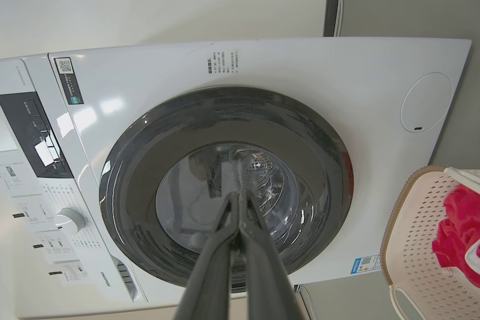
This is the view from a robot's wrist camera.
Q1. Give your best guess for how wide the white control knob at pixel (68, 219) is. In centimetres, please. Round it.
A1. 6

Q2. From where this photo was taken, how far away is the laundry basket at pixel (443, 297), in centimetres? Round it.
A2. 42

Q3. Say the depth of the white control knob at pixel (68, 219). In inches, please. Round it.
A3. 18

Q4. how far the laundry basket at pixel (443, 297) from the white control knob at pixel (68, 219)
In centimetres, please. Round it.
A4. 80

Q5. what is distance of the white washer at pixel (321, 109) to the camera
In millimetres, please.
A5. 413

